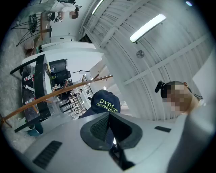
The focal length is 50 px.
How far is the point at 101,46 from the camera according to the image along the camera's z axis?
1.999m

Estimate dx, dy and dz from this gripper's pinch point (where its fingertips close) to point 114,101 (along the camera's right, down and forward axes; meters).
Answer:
(0.013, 0.003, 0.093)

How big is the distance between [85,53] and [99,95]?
1.944 metres

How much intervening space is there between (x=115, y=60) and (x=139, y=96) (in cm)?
174.4

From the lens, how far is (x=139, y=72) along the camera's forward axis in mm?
1529

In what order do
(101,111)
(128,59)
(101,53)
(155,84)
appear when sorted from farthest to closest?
(101,53)
(128,59)
(155,84)
(101,111)

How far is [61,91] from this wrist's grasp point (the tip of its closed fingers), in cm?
50.4

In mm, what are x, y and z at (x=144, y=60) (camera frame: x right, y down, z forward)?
(955, -728, 1113)

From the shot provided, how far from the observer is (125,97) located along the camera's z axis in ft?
6.381

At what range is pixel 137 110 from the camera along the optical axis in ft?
6.572

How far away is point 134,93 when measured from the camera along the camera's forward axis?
1909mm

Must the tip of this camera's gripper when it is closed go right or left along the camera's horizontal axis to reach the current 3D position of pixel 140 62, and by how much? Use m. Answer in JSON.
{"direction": "right", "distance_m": 1.003}

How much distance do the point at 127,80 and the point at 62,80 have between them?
2824mm

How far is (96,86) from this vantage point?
7.471 m

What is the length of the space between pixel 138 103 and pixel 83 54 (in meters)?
2.804

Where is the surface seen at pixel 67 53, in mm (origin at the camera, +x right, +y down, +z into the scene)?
(-1225, -1007, 1103)

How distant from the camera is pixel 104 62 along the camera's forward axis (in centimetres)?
208.9

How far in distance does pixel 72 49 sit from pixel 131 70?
6.848 ft

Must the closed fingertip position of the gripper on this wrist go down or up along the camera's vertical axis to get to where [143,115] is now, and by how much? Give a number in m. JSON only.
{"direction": "down", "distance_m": 1.200}

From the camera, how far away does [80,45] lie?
185.6 cm

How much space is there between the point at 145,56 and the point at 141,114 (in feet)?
7.476

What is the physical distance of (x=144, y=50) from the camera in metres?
1.173

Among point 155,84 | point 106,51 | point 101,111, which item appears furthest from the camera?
point 106,51

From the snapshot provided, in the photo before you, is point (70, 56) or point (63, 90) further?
point (70, 56)

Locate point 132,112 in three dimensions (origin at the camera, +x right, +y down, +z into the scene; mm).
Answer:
(1018, 1097, 1974)

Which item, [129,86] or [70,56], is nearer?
[70,56]

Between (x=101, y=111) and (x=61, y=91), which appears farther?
(x=61, y=91)
